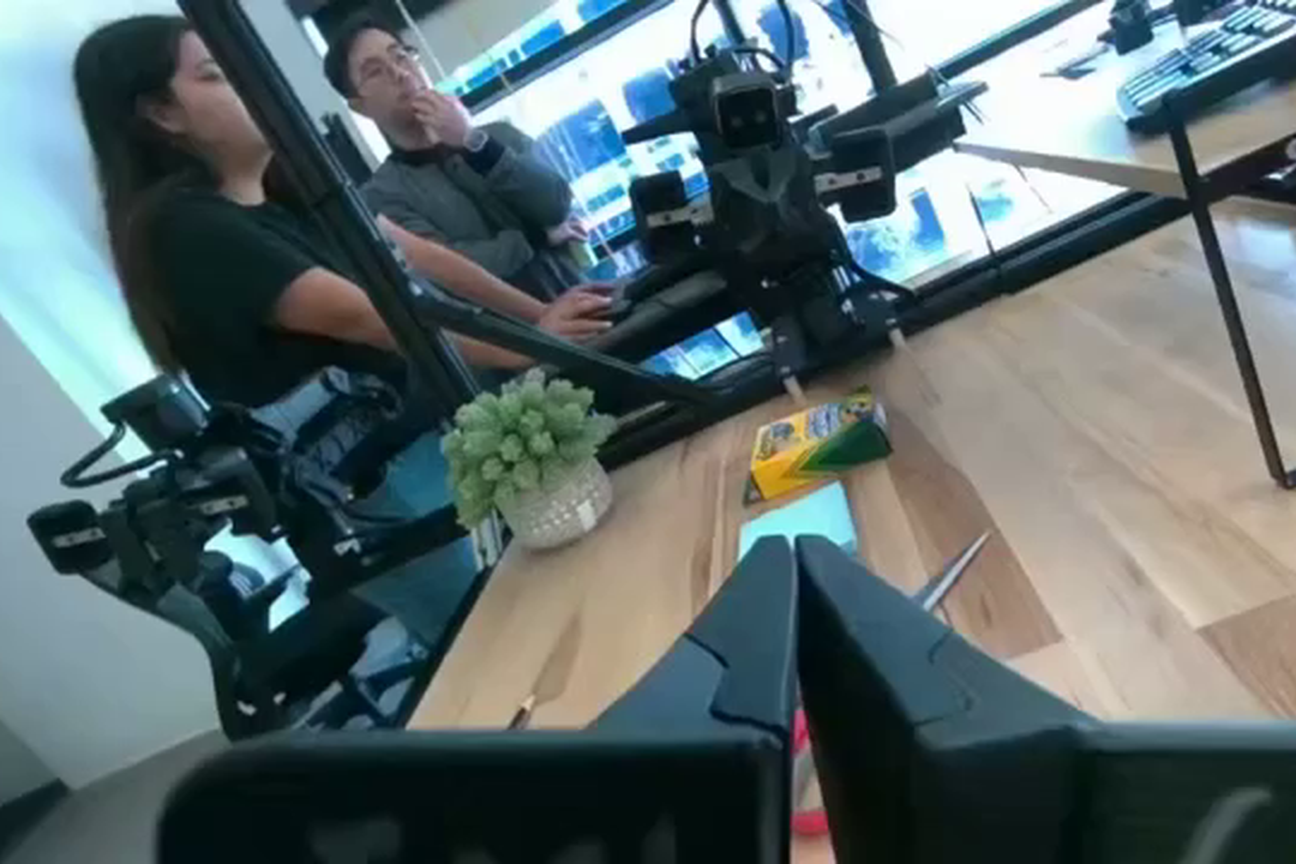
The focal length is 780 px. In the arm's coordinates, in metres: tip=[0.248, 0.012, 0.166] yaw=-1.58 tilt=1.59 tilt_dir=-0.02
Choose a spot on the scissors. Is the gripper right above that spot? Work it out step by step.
Scissors: at (949, 574)
Going straight down, the gripper lands: below the picture
Offset right in the picture ≈ 0.031 m
Offset up in the picture ≈ 0.256 m
Picture right, in the arm's axes = (cos(yaw), sin(yaw)) = (cos(-1.58), sin(-1.58)) = (-0.009, -1.000)
Picture up, in the arm's axes = (-sin(yaw), cos(yaw)) = (1.000, -0.009)
Move = offset right × picture right + offset up × picture up = 0.031 × (-0.009, -1.000) + 0.256 × (1.000, -0.009) = (0.256, -0.033) m
New position = tip + move = (0.248, 0.012) + (0.256, -0.033) = (0.504, -0.021) m
Length of the move = √(0.256² + (-0.033)²) = 0.258 m
Lined up (within 0.02 m)? 0.258 ≥ 0.02, so no
